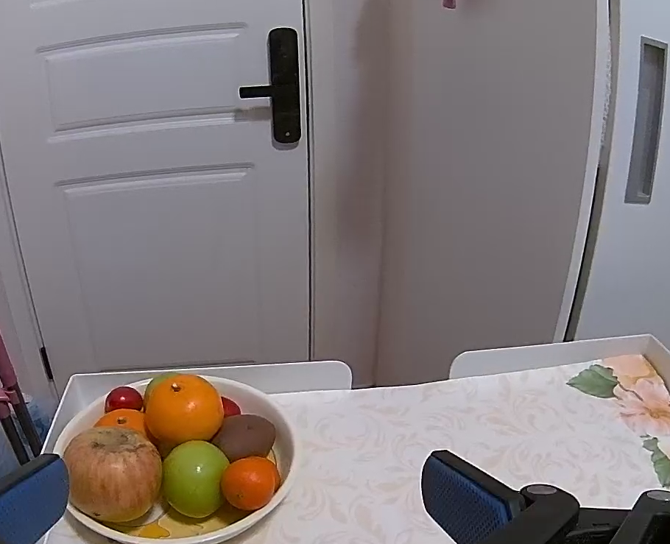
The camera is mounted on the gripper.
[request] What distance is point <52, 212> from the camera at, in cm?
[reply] 123.3 cm
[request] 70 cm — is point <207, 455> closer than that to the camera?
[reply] yes
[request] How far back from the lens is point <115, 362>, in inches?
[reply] 56.5 in
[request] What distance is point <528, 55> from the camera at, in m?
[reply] 0.655 m
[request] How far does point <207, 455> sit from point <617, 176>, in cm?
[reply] 53.7 cm
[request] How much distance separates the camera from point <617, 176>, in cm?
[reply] 58.4 cm
